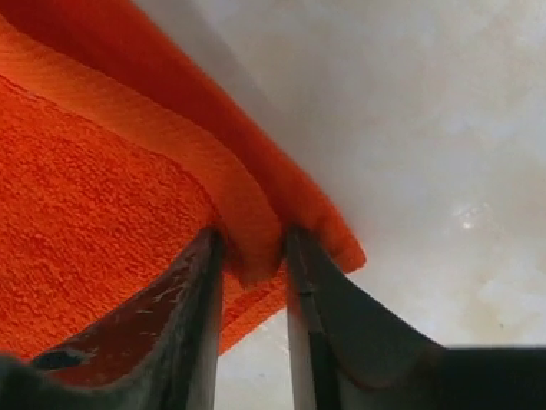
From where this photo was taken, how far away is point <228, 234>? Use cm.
Approximately 14.3 cm
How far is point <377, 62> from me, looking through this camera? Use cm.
Approximately 13.2 cm
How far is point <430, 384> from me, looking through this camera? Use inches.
Approximately 1.3 in
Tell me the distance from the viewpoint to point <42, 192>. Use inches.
Approximately 5.9 in
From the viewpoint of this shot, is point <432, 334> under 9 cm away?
No
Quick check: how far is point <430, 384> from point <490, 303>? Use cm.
Approximately 13.3 cm
